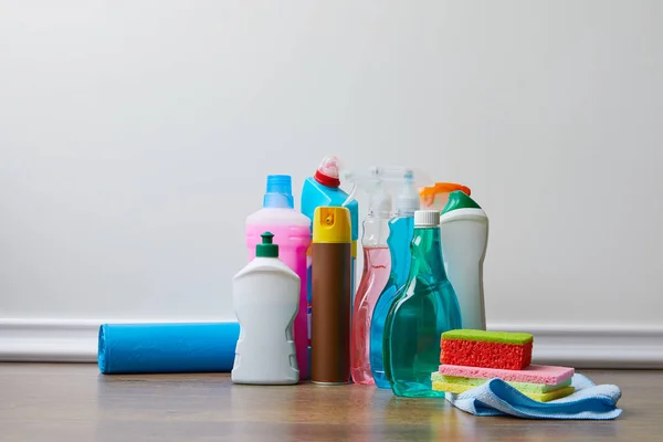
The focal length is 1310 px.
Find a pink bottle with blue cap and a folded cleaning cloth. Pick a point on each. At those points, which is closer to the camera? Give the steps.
Pink bottle with blue cap: at (288, 250), depth ≈ 177.8 cm
Folded cleaning cloth: at (534, 409), depth ≈ 149.6 cm
Comparison: 149.6 < 177.8
Closer: folded cleaning cloth
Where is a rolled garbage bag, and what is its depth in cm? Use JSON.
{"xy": [167, 347], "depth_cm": 179.1}
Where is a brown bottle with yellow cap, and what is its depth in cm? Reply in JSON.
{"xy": [330, 295], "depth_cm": 172.1}
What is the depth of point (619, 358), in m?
1.96
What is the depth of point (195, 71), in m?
2.01
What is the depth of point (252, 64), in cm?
200.6
